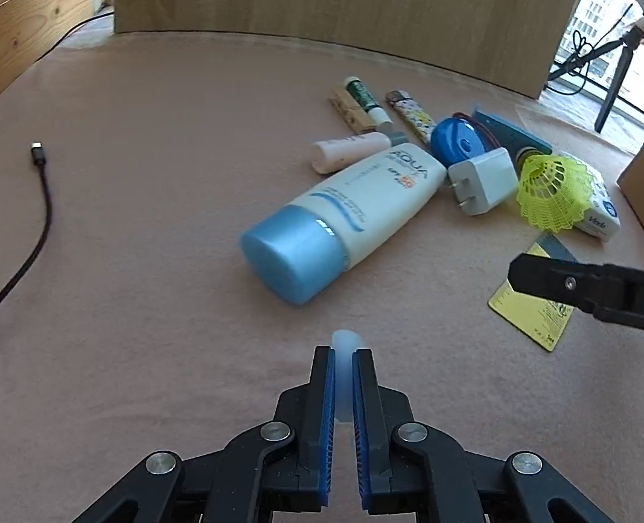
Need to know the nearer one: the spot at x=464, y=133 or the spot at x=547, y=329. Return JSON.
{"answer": "spot at x=547, y=329"}

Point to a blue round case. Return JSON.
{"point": [459, 145]}

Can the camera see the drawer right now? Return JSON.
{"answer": false}

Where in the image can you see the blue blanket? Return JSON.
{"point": null}

